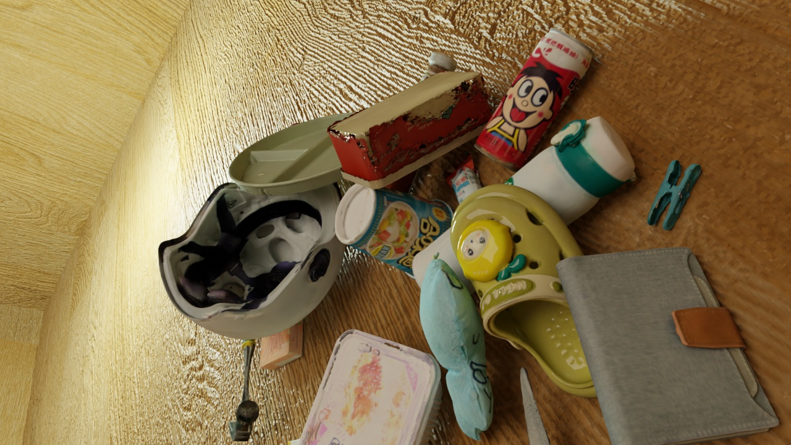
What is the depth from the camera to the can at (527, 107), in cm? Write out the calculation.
Opposite edges: (574, 38), (493, 160)
True size across the line of sight: about 14.3 cm
Size in pixels = sqrt((574 - 493)^2 + (160 - 38)^2) = 146 px
Focal length: about 570 px
Distance from the camera = focal length * true size / size in pixels = 570 * 14.3 / 146 = 55.8 cm
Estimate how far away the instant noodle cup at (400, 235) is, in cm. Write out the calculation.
Opposite edges: (342, 198), (433, 241)
True size across the line of sight: about 11.2 cm
Size in pixels = sqrt((433 - 342)^2 + (241 - 198)^2) = 101 px
Distance from the camera = focal length * true size / size in pixels = 570 * 11.2 / 101 = 63.2 cm
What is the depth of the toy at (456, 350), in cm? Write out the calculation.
Opposite edges: (429, 264), (489, 426)
True size across the line of sight: about 15.2 cm
Size in pixels = sqrt((489 - 429)^2 + (426 - 264)^2) = 173 px
Distance from the camera = focal length * true size / size in pixels = 570 * 15.2 / 173 = 50.1 cm
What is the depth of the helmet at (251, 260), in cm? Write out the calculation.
Opposite edges: (158, 258), (344, 258)
True size across the line of sight: about 25.4 cm
Size in pixels = 344 - 158 = 186 px
Distance from the camera = focal length * true size / size in pixels = 570 * 25.4 / 186 = 77.8 cm
